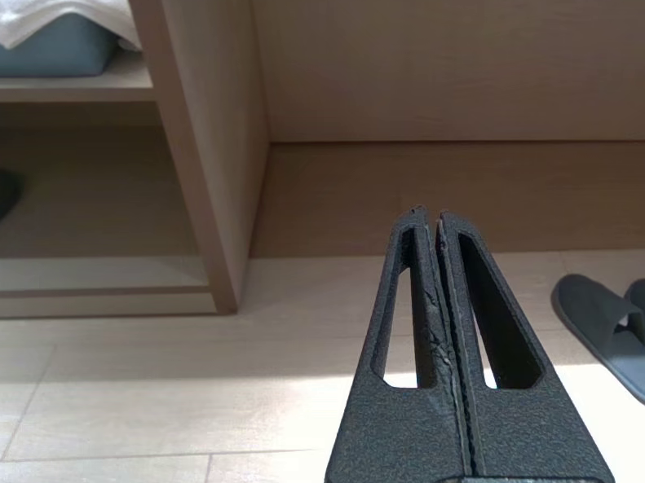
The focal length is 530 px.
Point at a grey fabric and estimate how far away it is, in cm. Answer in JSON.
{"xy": [590, 309], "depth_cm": 90.3}
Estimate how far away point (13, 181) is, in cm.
101.5
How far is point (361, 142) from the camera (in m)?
1.300
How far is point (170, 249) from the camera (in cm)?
92.4
